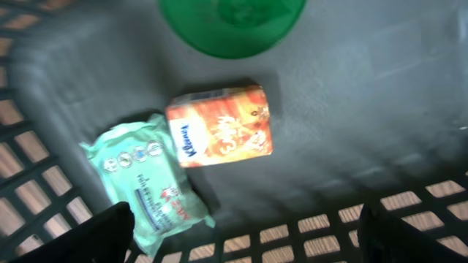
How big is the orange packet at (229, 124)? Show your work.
Real size: about 7.5 cm
Opposite edges: (172, 133), (269, 118)
Size in the image = sqrt((269 - 172)^2 + (133 - 118)^2) = 98 px
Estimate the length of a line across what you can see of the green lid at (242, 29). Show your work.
Real size: about 8.8 cm
Opposite edges: (174, 29), (289, 29)
Size in the image = 289 - 174 = 115 px
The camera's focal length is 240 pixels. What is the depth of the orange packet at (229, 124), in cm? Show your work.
Distance = focal length * real size / size in the image = 240 * 7.5 / 98 = 18.4 cm
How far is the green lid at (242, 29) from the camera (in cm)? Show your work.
Distance = focal length * real size / size in the image = 240 * 8.8 / 115 = 18.4 cm
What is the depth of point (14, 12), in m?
0.153
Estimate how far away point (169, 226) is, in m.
0.209
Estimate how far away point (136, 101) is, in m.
0.205
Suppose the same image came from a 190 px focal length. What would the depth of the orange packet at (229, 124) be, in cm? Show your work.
Distance = focal length * real size / size in the image = 190 * 7.5 / 98 = 14.5 cm
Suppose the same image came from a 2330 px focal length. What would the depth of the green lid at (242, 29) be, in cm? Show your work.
Distance = focal length * real size / size in the image = 2330 * 8.8 / 115 = 178.3 cm
